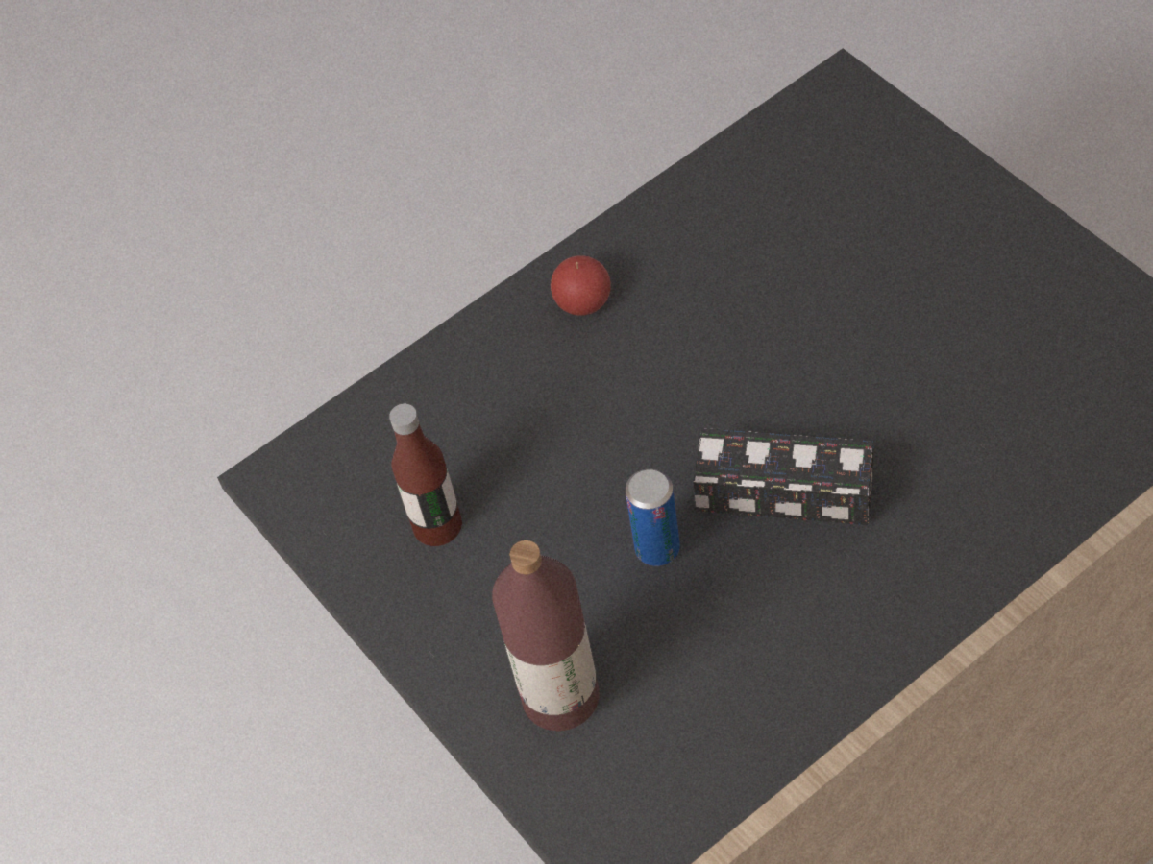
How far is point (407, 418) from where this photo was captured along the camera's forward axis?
220.2 centimetres

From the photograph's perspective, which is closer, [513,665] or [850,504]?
[513,665]

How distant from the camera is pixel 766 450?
2.33 m

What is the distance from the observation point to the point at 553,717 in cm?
219.6

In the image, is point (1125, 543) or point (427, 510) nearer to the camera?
point (1125, 543)

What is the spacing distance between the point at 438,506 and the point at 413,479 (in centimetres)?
6.6

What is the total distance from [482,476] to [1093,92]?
1.66 meters

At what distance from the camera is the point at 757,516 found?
2.35 metres

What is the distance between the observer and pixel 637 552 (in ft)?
7.62

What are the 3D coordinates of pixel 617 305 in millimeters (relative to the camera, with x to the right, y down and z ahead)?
(52, -161, 2553)

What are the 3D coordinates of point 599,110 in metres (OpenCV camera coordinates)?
(0.041, -0.588, 3.656)

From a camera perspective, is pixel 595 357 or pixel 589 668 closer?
pixel 589 668

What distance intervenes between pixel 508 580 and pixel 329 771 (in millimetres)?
1045

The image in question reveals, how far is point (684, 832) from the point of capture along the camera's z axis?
84.19 inches

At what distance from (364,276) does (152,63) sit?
0.72 metres

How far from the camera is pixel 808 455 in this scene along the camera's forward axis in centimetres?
231.6

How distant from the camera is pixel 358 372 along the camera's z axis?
3374mm
